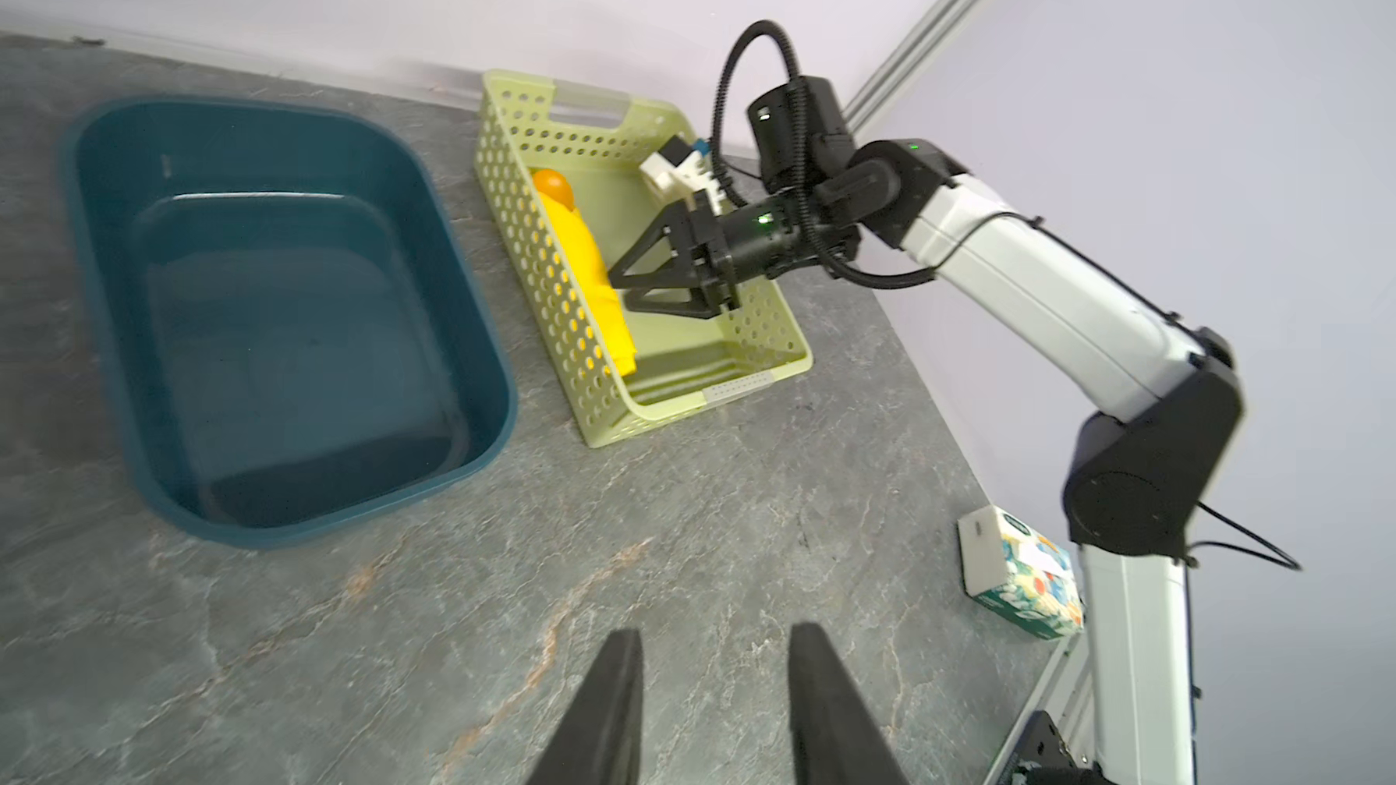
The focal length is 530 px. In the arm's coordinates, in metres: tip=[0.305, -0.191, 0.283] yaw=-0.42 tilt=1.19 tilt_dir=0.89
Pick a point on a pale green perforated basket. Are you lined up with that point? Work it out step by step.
Pale green perforated basket: at (699, 362)
Where the gripper would land if it went straight down: (426, 749)
Error right in the picture ≈ 0.162 m
Error up in the picture ≈ 0.290 m
Picture right, in the arm's axes = (cos(yaw), sin(yaw)) = (cos(-0.42), sin(-0.42)) = (0.913, -0.408)
Picture up, in the arm's axes = (-sin(yaw), cos(yaw)) = (0.408, 0.913)
Move = error right × picture right + error up × picture up = 0.162 × (0.913, -0.408) + 0.290 × (0.408, 0.913) = (0.266, 0.199) m
Target = tip + move = (0.305, -0.191) + (0.266, 0.199) = (0.571, 0.008) m
Distance to move = √(0.266² + 0.199²) = 0.332 m
Lined up (within 0.02 m)? 0.332 ≥ 0.02, so no
